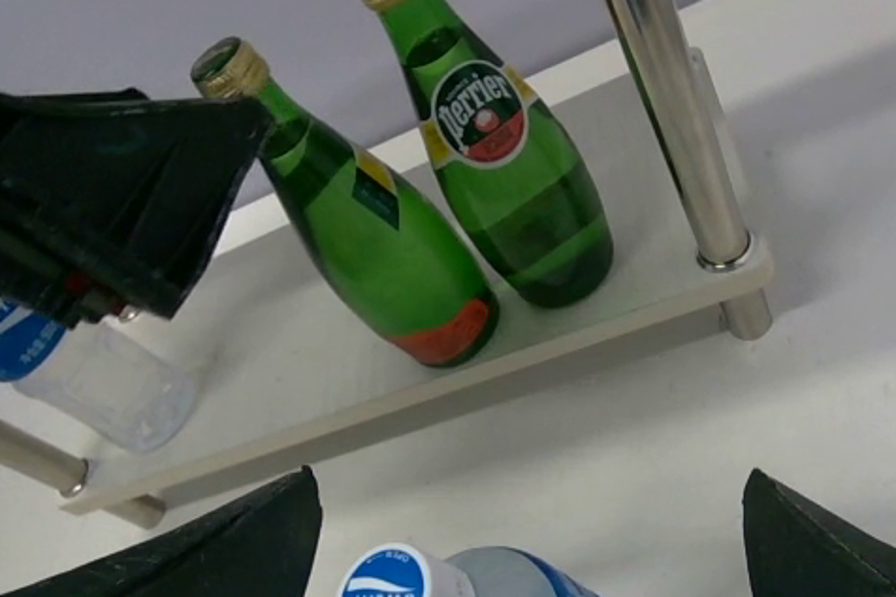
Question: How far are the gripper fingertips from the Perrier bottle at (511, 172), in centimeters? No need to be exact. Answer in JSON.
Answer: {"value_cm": 21}

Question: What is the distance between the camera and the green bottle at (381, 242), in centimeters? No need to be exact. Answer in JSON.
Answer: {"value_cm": 34}

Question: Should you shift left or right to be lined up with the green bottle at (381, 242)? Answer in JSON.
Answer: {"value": "left"}

